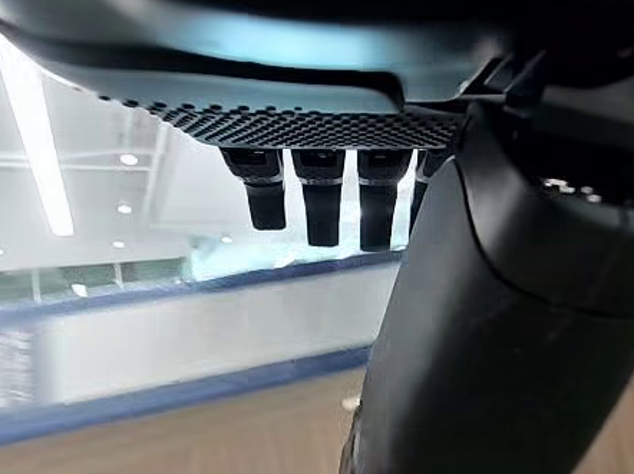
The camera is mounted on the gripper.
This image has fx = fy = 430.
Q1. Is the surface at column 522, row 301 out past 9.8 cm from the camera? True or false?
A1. false

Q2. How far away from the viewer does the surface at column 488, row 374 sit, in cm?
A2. 6.5 cm

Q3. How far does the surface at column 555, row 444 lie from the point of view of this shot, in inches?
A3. 2.7 in

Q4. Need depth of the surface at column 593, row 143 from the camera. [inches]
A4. 2.2 in

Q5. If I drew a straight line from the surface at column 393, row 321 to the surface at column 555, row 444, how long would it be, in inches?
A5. 1.3 in

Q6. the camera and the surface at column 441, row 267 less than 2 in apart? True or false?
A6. false

